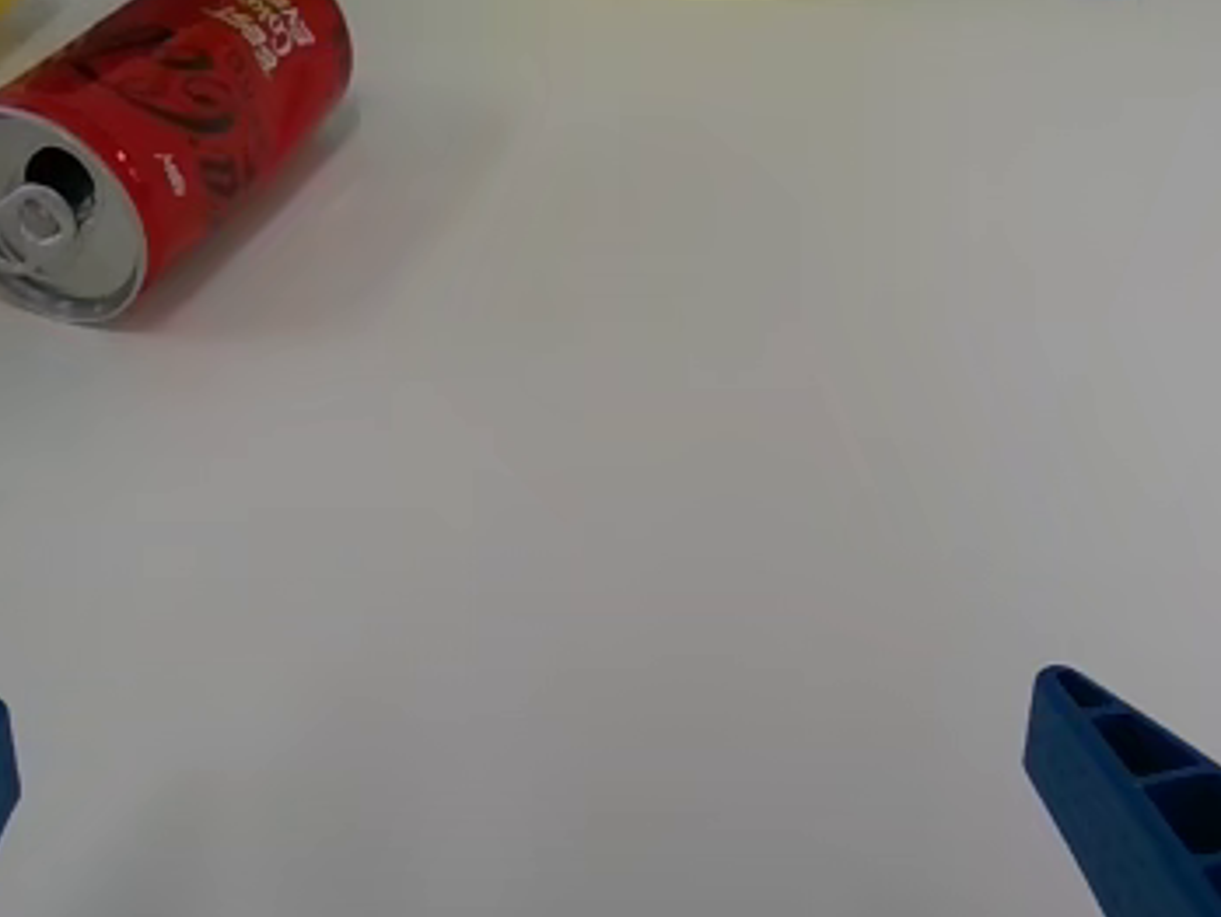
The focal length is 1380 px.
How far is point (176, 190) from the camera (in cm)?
29.4
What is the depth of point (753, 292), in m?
0.328
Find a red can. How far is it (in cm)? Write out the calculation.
Location: (99, 169)
Edges: (78, 40), (230, 213)
Apparent size = √((230 − 78)² + (213 − 40)²) = 230 px
Real size ≈ 5.0 cm
Distance = focal length × real size ÷ apparent size = 1380 × 5.0 ÷ 230 = 30.0 cm
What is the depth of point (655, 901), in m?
0.203
